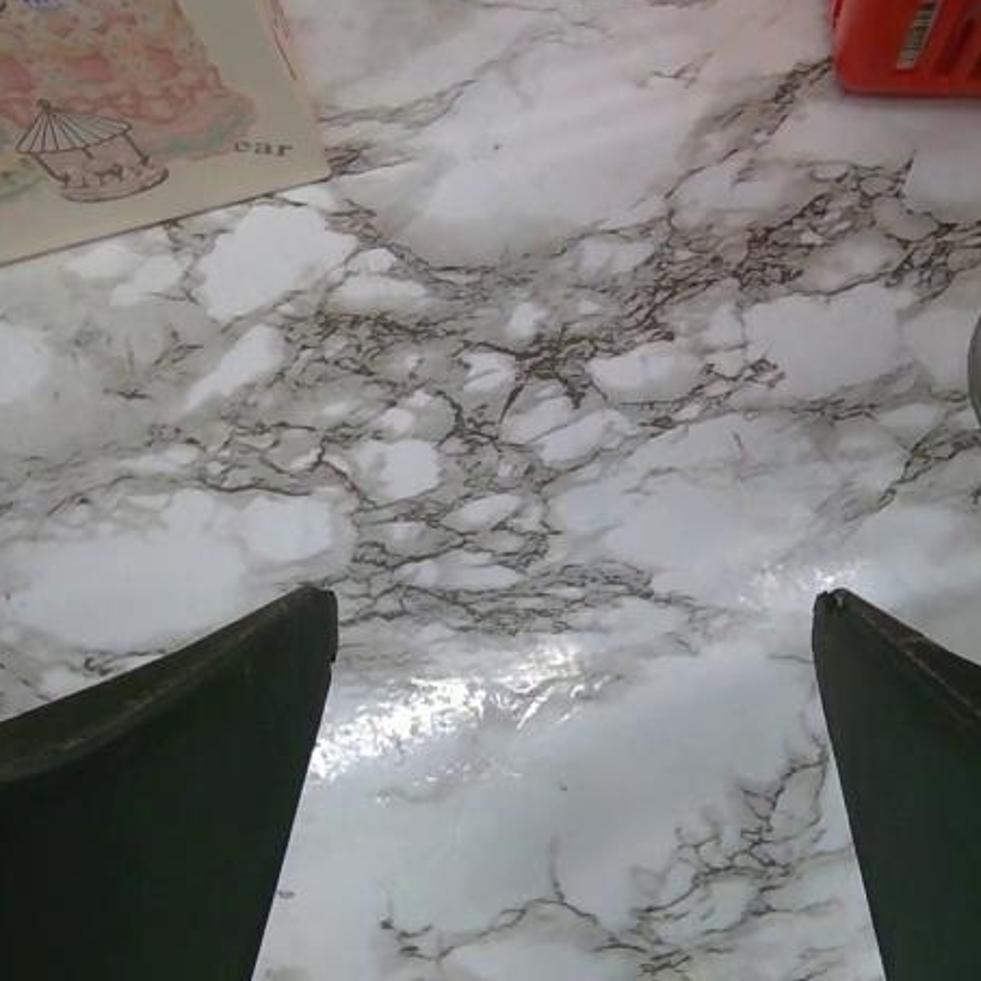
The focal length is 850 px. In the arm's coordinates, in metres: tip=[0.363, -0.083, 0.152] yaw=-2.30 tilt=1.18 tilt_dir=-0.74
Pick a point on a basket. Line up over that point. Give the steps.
Basket: pixel (912, 35)
Spot straight below the gripper: (582, 686)
Error right in the picture ≈ 0.116 m
Error up in the picture ≈ 0.220 m
Picture right, in the arm's axes = (cos(yaw), sin(yaw)) = (cos(-2.30), sin(-2.30)) = (-0.666, -0.746)
Picture up, in the arm's axes = (-sin(yaw), cos(yaw)) = (0.746, -0.666)
Move = error right × picture right + error up × picture up = 0.116 × (-0.666, -0.746) + 0.220 × (0.746, -0.666) = (0.087, -0.233) m
Goal = tip + move = (0.363, -0.083) + (0.087, -0.233) = (0.450, -0.316) m
Distance to move = √(0.087² + (-0.233)²) = 0.249 m
Already lined up (within 0.02 m)? 0.249 ≥ 0.02, so no
